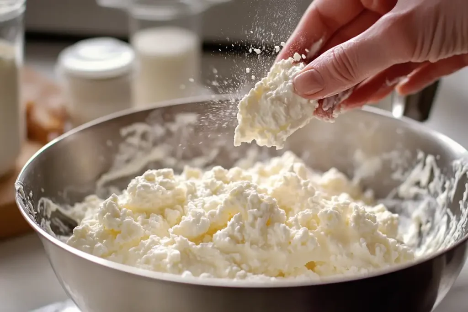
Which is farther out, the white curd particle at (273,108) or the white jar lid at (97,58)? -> the white jar lid
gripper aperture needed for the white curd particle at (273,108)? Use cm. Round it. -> 4 cm
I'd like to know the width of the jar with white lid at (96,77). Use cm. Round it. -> 7 cm
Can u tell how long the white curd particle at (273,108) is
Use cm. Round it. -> 6 cm
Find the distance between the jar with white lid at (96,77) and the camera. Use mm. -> 700 mm
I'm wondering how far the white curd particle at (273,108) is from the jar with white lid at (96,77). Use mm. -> 239 mm
